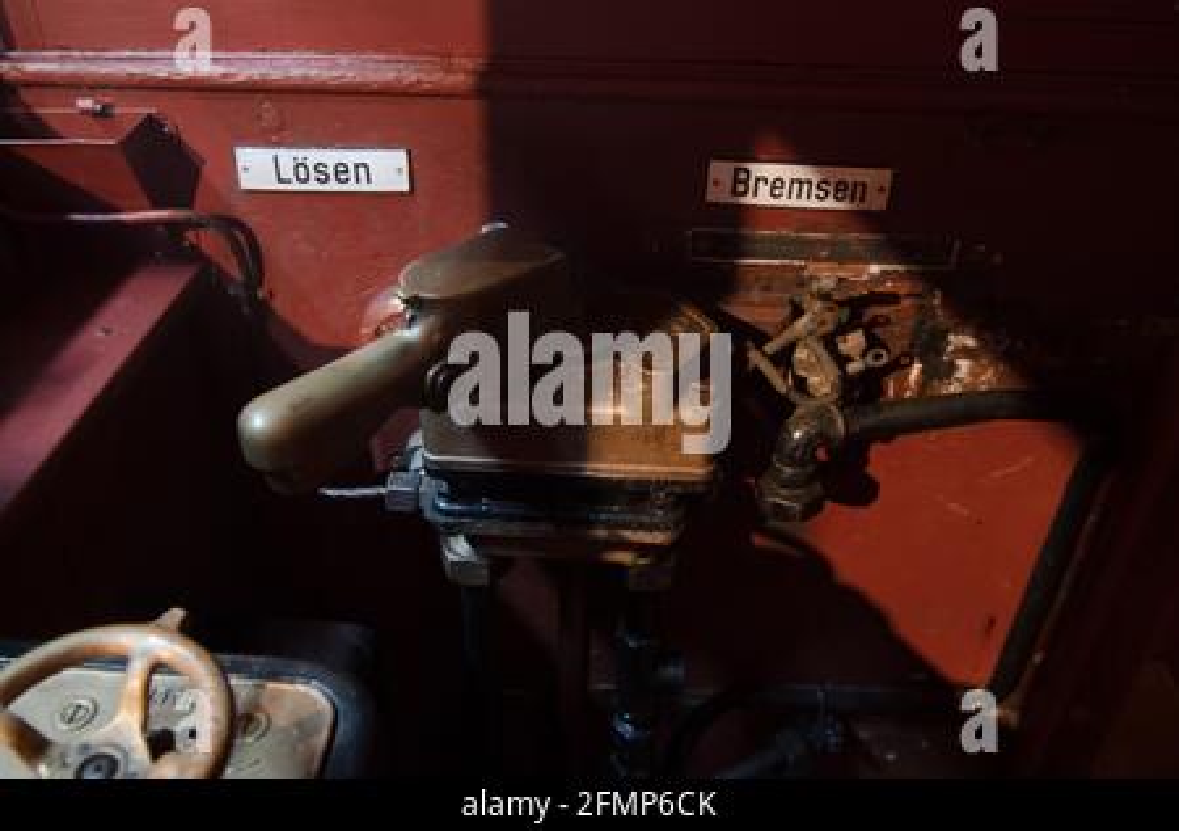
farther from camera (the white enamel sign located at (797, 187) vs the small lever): The white enamel sign
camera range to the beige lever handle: 66.0cm
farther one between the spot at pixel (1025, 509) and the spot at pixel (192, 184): The spot at pixel (1025, 509)
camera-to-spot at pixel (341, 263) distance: 92.0cm
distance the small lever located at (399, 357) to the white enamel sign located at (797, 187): 33.0cm
